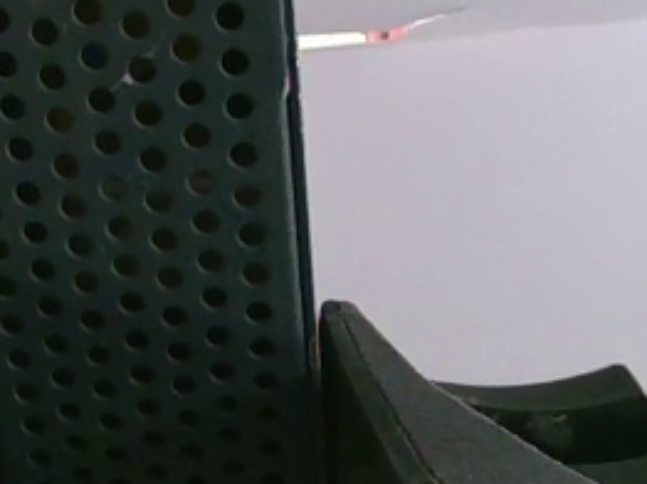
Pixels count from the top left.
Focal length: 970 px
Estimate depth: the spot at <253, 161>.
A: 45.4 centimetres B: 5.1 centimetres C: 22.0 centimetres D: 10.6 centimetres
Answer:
D
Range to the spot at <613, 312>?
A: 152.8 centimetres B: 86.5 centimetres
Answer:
B
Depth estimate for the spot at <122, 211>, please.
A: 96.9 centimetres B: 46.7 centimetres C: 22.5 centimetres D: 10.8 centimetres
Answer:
D
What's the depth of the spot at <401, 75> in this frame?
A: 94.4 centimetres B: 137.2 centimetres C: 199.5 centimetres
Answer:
A
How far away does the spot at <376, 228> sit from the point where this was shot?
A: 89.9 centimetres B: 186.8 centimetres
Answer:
A
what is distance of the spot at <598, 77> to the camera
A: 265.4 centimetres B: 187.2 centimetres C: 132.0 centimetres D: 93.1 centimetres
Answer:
D
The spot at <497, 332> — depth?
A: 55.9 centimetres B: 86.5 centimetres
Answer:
B
